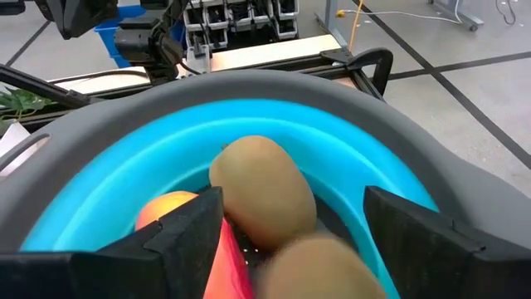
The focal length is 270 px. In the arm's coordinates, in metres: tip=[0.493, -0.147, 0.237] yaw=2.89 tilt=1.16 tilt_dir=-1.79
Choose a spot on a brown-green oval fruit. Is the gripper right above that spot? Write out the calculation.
Brown-green oval fruit: at (268, 196)
Spot straight below the gripper: (294, 241)
Error right in the picture ≈ -0.012 m
Error up in the picture ≈ 0.015 m
Picture right, in the arm's axes = (cos(yaw), sin(yaw)) = (cos(2.89), sin(2.89)) = (-0.969, 0.249)
Picture up, in the arm's axes = (-sin(yaw), cos(yaw)) = (-0.249, -0.969)
Move = error right × picture right + error up × picture up = -0.012 × (-0.969, 0.249) + 0.015 × (-0.249, -0.969) = (0.008, -0.018) m
Goal = tip + move = (0.493, -0.147) + (0.008, -0.018) = (0.501, -0.165) m
Length of the move = √(0.008² + (-0.018)²) = 0.01970 m
Lined up (within 0.02 m)? 0.01970 < 0.02, so yes
